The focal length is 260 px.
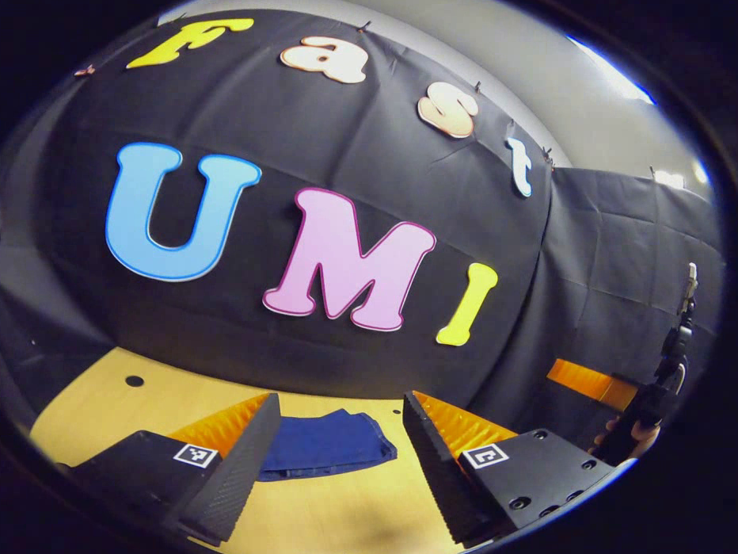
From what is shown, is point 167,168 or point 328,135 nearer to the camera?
point 167,168

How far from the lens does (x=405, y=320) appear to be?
0.677 metres

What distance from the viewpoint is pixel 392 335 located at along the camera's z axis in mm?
680

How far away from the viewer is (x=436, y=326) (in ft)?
2.388

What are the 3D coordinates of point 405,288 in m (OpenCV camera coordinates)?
(0.096, 0.035, 0.651)

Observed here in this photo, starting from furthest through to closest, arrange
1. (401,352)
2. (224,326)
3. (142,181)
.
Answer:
(401,352) > (224,326) > (142,181)

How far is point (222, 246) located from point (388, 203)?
0.391 meters

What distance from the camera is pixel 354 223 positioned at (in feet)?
1.833

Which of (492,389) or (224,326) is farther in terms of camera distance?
(492,389)

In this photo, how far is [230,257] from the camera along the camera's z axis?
467mm

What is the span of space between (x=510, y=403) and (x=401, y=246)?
2.889ft

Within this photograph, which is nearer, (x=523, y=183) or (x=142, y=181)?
(x=142, y=181)

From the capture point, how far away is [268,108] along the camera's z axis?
16.65 inches

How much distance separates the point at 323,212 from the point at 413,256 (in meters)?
0.260

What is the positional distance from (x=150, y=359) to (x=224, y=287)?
1.290 ft

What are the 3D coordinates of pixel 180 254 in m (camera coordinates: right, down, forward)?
(-0.387, -0.057, 0.417)

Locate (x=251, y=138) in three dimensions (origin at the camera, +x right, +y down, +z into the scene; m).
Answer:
(-0.243, -0.344, 0.427)

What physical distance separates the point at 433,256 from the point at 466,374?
0.556 m

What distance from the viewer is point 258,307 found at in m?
0.520

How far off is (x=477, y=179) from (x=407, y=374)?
73.1 cm

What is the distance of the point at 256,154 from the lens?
0.442 metres

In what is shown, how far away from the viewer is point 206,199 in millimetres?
418

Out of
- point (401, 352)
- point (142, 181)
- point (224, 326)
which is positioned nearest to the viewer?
point (142, 181)
